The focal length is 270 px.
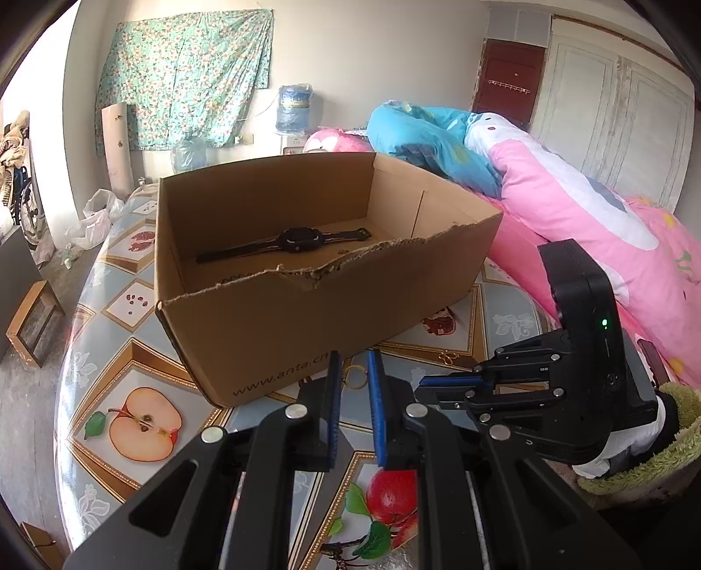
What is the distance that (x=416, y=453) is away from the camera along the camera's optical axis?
0.066m

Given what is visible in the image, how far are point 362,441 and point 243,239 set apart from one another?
27.4 centimetres

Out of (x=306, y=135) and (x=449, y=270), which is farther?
(x=306, y=135)

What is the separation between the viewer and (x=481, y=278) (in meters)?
0.325

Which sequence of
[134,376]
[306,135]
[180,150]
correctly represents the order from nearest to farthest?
[134,376] < [180,150] < [306,135]

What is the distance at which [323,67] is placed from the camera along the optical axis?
1535 mm

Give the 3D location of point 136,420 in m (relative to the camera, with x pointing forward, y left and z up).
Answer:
(0.142, 0.165, -0.096)

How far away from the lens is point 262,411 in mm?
178

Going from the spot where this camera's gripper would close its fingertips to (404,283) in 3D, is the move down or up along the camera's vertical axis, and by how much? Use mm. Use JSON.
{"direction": "up", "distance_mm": 44}

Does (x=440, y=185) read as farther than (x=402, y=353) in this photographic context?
Yes

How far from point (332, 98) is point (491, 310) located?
86.57 inches

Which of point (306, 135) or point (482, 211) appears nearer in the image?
point (482, 211)

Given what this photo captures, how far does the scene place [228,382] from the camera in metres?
0.152

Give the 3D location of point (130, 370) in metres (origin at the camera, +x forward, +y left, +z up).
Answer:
(0.170, 0.192, -0.065)

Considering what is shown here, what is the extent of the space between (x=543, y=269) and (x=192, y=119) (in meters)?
2.140

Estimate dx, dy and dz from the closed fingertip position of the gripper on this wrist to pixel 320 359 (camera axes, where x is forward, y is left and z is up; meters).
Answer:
(0.066, 0.023, -0.013)

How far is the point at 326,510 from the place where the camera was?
131 mm

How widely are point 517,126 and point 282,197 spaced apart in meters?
2.874

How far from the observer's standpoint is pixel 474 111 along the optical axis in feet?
7.480

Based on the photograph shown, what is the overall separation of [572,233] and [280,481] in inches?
22.78

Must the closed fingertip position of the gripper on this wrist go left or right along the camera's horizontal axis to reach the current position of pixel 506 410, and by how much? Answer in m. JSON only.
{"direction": "right", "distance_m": 0.096}

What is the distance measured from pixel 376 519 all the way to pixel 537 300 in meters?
0.351

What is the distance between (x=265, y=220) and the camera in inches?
12.84

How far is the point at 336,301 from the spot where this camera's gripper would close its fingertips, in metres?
0.044

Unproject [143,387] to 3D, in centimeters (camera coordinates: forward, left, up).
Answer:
(16.5, 17.1, -7.6)

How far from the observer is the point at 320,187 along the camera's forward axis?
0.340 metres

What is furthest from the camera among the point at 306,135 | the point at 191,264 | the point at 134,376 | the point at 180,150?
the point at 306,135
